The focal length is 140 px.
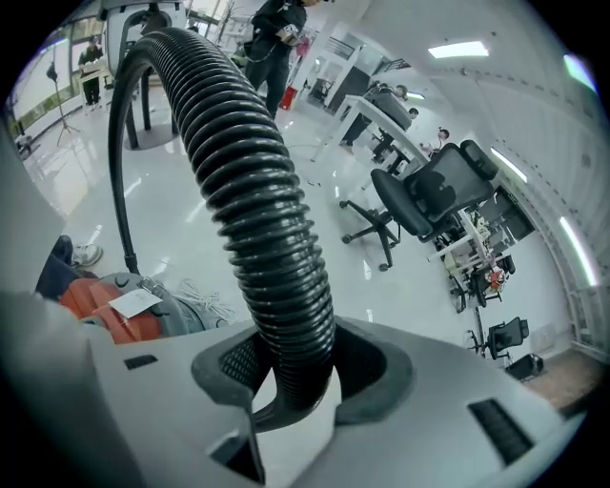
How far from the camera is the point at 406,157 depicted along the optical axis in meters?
0.762

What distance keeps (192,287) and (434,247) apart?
3.128m

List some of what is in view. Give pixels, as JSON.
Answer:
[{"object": "loose white cord", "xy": [181, 295]}]

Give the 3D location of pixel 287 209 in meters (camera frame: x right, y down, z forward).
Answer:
(-0.007, -0.017, 0.061)

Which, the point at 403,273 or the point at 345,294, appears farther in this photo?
the point at 403,273

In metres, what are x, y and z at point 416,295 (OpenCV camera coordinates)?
(1.061, 0.442, 1.111)

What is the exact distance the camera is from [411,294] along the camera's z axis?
3.526 feet

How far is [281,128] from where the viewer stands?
65.70 inches

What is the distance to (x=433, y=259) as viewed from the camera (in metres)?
1.713

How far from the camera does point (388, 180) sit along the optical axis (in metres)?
0.809

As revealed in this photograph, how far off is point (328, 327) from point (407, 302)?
51.92 inches

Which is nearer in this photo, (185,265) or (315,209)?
(185,265)

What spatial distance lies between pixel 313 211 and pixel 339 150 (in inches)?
72.64

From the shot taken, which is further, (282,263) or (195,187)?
(195,187)

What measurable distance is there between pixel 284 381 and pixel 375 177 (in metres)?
0.992

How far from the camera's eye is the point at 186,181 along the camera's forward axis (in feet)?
2.278

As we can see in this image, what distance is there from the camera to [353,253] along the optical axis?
3.225 feet

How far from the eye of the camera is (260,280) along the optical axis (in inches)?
2.43
